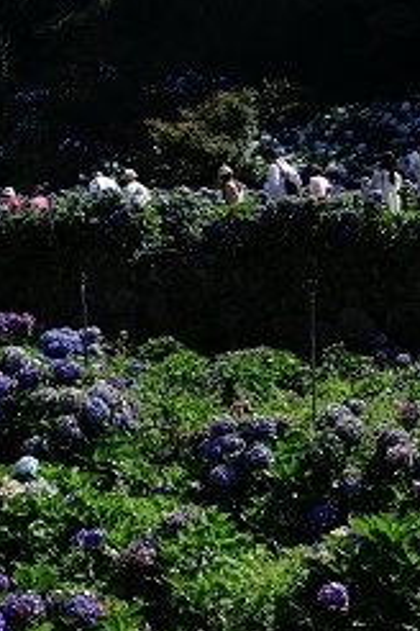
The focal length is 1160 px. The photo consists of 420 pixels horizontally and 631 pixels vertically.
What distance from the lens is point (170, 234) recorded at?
10574mm

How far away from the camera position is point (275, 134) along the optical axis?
53.9ft

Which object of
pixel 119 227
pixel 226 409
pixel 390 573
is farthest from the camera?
pixel 119 227

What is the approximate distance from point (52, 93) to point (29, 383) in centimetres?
1337

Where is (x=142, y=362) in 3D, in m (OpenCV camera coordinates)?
(-0.49, 0.34, 8.35)

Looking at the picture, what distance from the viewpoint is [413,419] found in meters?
6.44

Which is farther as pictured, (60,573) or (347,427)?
(347,427)

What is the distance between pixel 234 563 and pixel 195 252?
5.92 meters

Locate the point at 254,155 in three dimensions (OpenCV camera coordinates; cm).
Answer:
(61, -217, 1564)

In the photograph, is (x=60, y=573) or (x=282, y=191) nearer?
(x=60, y=573)

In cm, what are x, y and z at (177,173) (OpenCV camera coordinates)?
(-44, -196, 1584)

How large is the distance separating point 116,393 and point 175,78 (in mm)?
13058

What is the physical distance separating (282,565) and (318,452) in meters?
0.92

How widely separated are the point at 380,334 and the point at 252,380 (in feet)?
6.05

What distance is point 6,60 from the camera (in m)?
23.0

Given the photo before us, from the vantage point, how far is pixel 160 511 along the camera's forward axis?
17.5 ft

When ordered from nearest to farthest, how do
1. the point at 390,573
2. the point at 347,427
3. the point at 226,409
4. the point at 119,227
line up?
the point at 390,573 → the point at 347,427 → the point at 226,409 → the point at 119,227

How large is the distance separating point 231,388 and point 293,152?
320 inches

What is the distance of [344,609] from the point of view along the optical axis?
14.0 ft

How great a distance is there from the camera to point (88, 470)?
19.7ft

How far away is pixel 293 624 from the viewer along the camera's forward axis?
14.5 feet

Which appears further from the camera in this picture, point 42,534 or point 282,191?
point 282,191

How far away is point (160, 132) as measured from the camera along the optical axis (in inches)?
633
